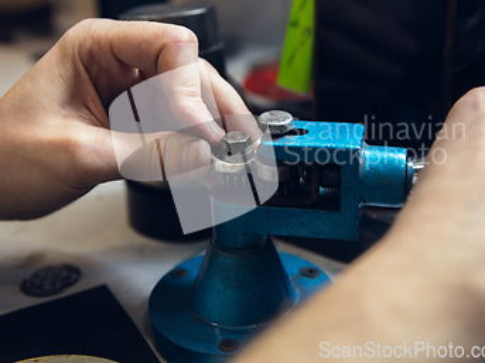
Estimate, in the real 3D scene, the distance from the green object @ [300, 33] to the metal tool on bench @ [245, 243]. The distance from the green object @ [300, 33] to the metal tool on bench @ [245, 243] is 17.4 cm.
Which is nearest the camera out of the green object @ [300, 33] and the metal tool on bench @ [245, 243]? The green object @ [300, 33] and the metal tool on bench @ [245, 243] differ in depth, and the closer of them is the metal tool on bench.
